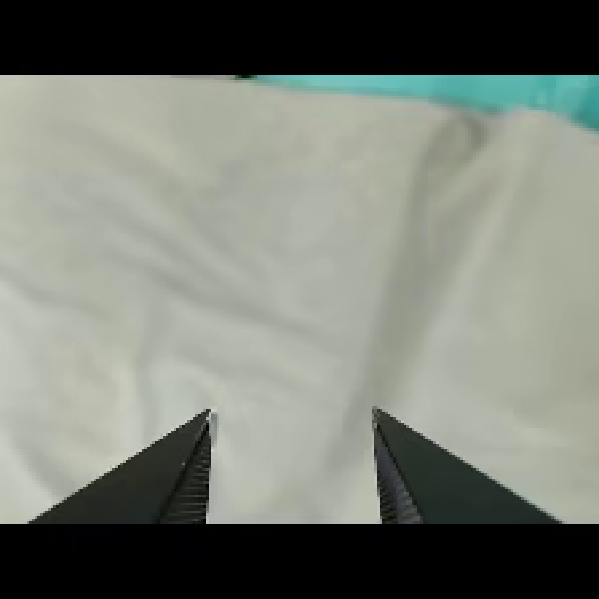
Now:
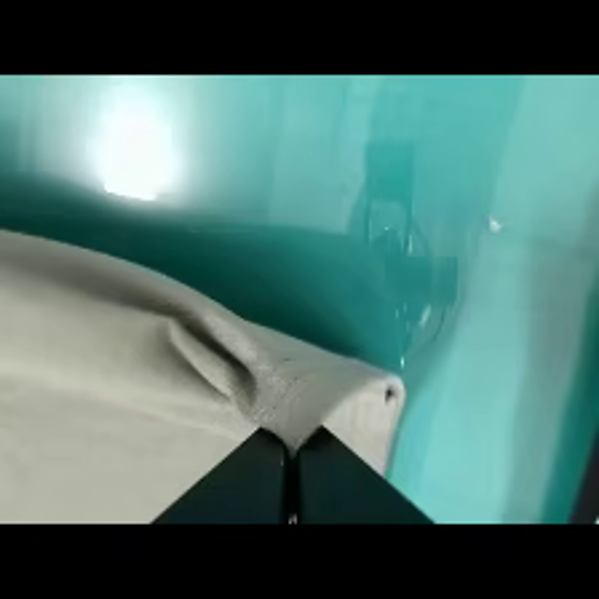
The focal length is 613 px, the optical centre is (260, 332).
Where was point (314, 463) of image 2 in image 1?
on the gripper
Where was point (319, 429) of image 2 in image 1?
on the gripper
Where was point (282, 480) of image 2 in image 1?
on the gripper
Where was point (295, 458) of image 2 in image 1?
on the gripper
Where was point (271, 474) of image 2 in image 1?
on the gripper
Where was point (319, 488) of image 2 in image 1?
on the gripper
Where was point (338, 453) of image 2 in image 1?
on the gripper
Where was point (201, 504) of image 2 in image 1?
on the gripper
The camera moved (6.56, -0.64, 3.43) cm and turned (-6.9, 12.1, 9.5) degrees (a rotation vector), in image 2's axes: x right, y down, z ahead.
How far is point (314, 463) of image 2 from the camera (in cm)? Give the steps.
Same point in image 1: it moves with the camera, so can't triangulate
Depth ≈ 13.3 cm
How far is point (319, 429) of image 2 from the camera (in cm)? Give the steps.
Same point in image 1: it moves with the camera, so can't triangulate
Depth ≈ 15.4 cm
